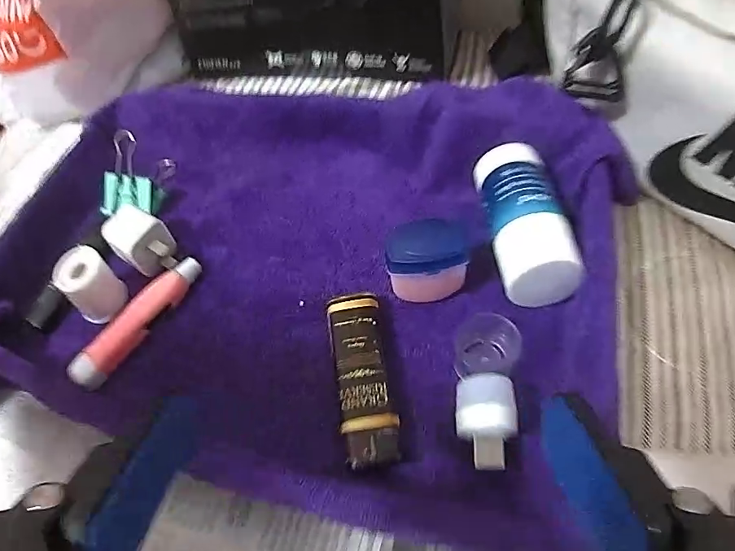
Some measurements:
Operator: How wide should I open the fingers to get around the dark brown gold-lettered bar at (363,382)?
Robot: Around 2.2 cm
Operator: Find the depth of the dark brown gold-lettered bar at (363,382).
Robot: Around 19.7 cm
